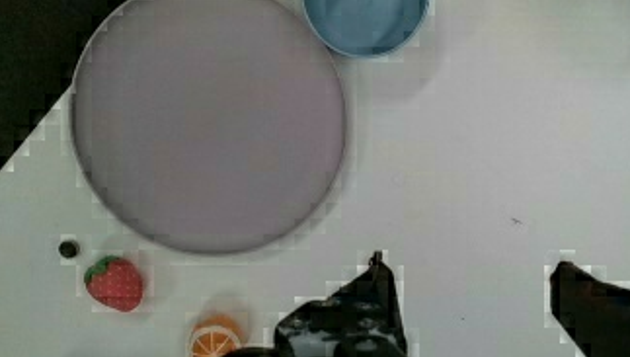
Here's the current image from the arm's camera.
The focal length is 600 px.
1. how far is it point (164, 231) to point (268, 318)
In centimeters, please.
approximately 11 cm
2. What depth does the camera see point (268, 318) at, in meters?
approximately 0.50 m
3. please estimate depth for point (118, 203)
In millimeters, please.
approximately 496 mm
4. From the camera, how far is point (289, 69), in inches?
approximately 19 in
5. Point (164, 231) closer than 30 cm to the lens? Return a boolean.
false
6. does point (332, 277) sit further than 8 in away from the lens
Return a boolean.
true
